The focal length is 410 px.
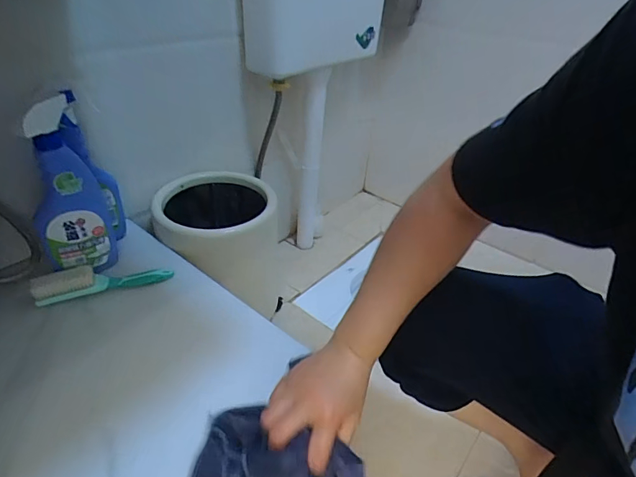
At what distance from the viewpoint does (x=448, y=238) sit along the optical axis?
1.398ft

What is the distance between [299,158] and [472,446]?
772mm

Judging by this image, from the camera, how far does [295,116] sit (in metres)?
1.00

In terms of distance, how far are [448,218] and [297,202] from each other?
0.85 metres

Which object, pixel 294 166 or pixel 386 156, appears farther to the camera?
pixel 386 156

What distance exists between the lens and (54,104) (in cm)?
52.9

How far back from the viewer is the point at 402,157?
58.66 inches

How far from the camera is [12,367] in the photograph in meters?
0.52

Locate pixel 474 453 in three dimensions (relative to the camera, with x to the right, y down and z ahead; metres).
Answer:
(0.280, 0.385, 0.739)

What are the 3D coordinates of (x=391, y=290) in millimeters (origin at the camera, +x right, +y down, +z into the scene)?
(82, 59, 460)

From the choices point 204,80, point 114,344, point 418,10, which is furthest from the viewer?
point 418,10

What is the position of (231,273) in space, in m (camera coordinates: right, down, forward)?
(-0.208, 0.084, 0.993)

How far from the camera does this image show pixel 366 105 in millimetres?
1207

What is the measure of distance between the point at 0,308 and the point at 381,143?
1.13 meters

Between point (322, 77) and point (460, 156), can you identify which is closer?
point (460, 156)

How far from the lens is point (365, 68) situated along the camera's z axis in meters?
1.06

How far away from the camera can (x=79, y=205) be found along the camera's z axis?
601 mm

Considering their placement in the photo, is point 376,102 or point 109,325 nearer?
point 109,325

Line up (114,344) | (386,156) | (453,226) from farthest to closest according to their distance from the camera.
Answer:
(386,156) → (114,344) → (453,226)

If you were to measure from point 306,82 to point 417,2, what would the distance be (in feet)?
1.48

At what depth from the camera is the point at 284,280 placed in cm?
107.0

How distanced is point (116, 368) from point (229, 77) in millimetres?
585

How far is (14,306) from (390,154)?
3.864ft
